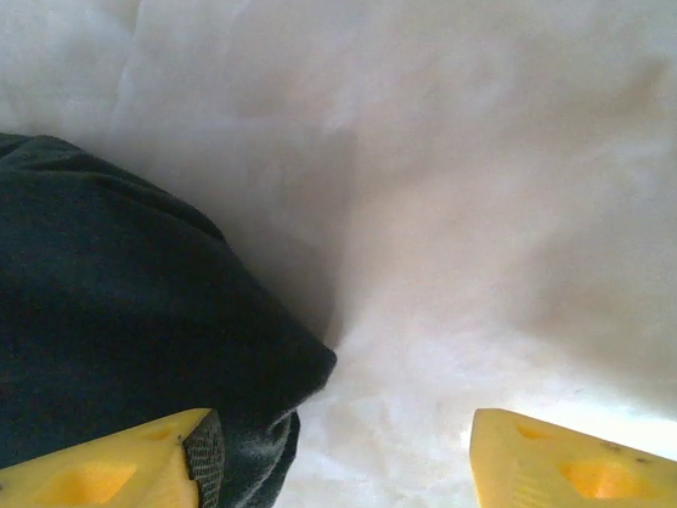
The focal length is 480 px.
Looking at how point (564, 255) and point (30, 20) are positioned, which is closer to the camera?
point (564, 255)

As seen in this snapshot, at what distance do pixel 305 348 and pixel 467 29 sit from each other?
3.33 inches

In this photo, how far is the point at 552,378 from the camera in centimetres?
10.5

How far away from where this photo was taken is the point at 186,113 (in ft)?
0.484

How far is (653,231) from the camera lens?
0.282 ft

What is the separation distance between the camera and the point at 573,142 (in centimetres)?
8.9

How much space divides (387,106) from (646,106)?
0.051 metres

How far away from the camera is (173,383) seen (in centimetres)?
11.2

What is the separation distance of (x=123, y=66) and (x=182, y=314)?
0.304ft

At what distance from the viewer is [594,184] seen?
8.9 centimetres

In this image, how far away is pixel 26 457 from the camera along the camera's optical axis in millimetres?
104

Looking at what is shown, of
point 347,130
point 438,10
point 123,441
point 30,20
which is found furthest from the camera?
point 30,20

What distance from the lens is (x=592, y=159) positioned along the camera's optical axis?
0.088 m

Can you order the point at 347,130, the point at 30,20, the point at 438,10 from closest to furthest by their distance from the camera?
the point at 438,10 < the point at 347,130 < the point at 30,20

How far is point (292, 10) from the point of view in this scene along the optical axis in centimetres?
11.6

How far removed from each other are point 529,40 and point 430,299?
0.060 meters

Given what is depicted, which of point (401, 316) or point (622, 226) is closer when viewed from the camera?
point (622, 226)

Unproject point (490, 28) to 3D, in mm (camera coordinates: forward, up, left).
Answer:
(92, 44, -30)

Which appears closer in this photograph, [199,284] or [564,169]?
[564,169]

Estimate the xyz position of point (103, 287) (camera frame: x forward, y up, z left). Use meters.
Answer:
(0.120, -0.008, 0.059)

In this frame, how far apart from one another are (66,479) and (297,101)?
0.309ft

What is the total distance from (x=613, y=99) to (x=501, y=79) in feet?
0.067

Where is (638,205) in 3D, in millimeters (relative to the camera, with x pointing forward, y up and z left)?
(86, 9, -55)
